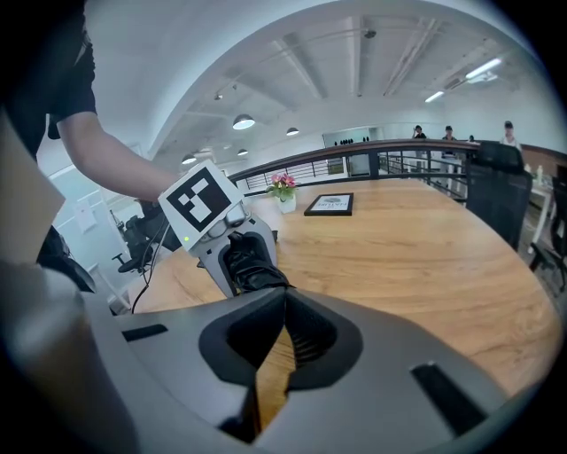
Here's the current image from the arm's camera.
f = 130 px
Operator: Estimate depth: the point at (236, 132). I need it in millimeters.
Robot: The depth is 4811 mm.
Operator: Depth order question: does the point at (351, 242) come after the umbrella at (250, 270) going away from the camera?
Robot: Yes
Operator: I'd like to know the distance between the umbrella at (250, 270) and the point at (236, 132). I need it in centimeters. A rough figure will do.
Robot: Best guess: 642 cm.
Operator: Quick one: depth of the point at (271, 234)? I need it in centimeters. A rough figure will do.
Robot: Somewhere near 22 cm.
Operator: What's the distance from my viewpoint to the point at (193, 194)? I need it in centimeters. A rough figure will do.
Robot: 12 cm, roughly.
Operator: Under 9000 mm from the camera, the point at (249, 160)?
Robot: Yes
